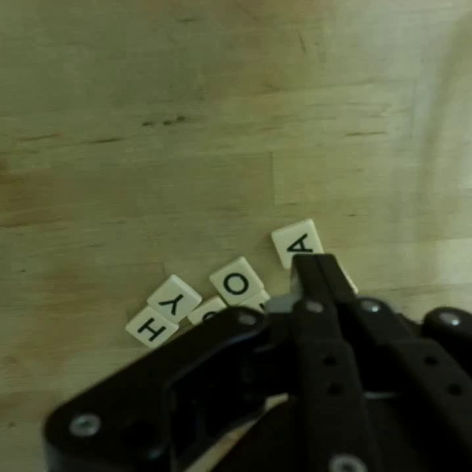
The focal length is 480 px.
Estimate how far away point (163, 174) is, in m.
0.198
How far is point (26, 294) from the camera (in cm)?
22.3
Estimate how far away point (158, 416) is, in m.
0.090
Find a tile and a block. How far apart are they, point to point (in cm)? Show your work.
Tile: at (176, 299), depth ≈ 21.8 cm
Block: at (295, 238), depth ≈ 20.6 cm
Gap across the image ≈ 5.9 cm
Depth gap = 21.8 - 20.6 = 1.2 cm
Total distance = sqrt(gap across the image^2 + depth gap^2) = sqrt(5.9^2 + 1.2^2) = 6.0 cm
